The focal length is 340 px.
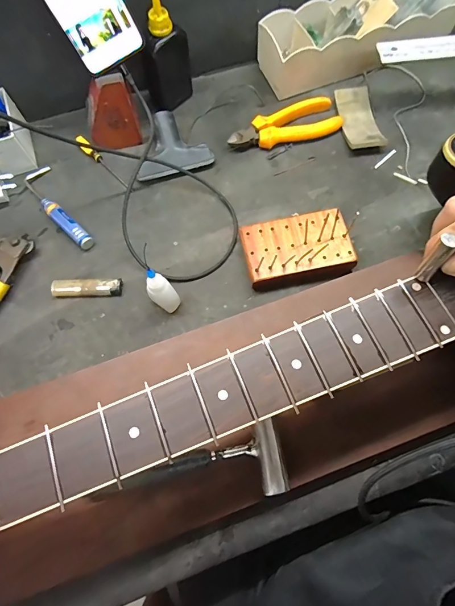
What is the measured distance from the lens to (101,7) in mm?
359

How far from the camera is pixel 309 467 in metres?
0.311

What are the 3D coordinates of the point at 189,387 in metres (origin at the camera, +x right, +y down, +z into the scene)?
(-0.025, 0.057, 0.226)

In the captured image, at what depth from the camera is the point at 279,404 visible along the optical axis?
22.3 cm

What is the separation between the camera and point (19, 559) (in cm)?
29.6

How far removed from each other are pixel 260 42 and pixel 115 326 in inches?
17.48

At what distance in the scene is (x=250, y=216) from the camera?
16.88 inches

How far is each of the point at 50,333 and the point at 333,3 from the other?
584 millimetres

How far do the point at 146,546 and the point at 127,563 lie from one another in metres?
0.025

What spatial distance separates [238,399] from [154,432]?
0.057m

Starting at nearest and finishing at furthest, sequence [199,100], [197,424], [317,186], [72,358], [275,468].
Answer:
[197,424]
[275,468]
[72,358]
[317,186]
[199,100]

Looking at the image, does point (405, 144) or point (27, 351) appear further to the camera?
point (405, 144)

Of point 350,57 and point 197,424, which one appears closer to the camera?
point 197,424

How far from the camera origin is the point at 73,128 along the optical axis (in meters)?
0.495

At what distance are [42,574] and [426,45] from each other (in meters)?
0.702

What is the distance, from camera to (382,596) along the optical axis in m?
0.258

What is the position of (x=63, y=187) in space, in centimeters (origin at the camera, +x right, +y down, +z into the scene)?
(-21.8, -15.4, 44.8)

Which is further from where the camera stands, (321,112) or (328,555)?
(321,112)

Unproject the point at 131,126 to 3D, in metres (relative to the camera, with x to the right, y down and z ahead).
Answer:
(-0.126, -0.232, 0.443)

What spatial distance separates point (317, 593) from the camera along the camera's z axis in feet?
0.896

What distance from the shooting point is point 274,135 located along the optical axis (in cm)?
44.5

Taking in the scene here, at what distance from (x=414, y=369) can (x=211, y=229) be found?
27.3 cm

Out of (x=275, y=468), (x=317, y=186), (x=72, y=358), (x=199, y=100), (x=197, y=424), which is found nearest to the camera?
(x=197, y=424)
